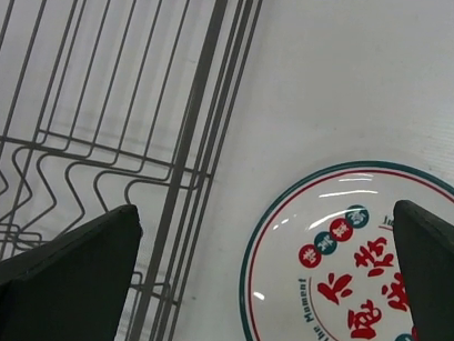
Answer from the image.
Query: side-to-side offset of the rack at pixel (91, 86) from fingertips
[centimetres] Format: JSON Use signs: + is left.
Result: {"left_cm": 18.7}
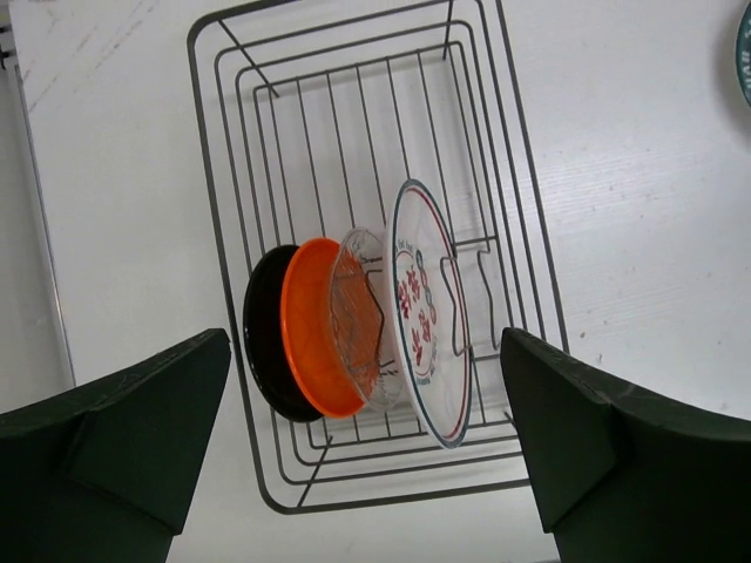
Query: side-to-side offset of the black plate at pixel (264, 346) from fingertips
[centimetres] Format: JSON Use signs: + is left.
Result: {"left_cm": 7.7}
